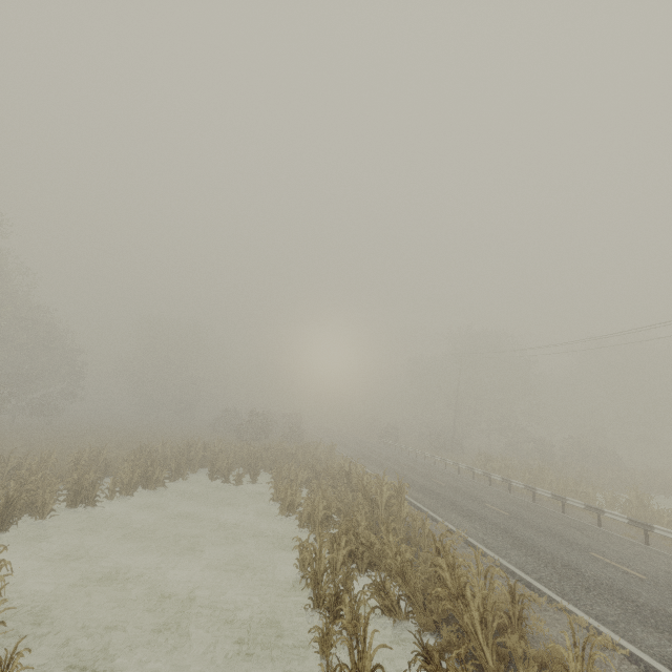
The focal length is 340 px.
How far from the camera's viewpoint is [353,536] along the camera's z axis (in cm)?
1065

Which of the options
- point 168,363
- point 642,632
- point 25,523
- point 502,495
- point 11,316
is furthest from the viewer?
point 168,363

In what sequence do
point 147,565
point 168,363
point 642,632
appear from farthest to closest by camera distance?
point 168,363 > point 147,565 > point 642,632

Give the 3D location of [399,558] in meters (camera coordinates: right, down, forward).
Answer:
(1.67, 5.82, 8.81)

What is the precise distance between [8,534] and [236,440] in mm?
23427

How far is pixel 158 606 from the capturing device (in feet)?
28.8

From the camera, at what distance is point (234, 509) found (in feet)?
55.5

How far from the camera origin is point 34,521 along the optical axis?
1271 centimetres

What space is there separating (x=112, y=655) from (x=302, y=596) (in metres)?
4.64

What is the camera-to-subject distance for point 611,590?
9.18m

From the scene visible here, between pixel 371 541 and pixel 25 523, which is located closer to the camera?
pixel 371 541

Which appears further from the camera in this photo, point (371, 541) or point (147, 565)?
point (147, 565)

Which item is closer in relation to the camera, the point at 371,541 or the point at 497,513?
the point at 371,541

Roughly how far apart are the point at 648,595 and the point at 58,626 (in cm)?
1481
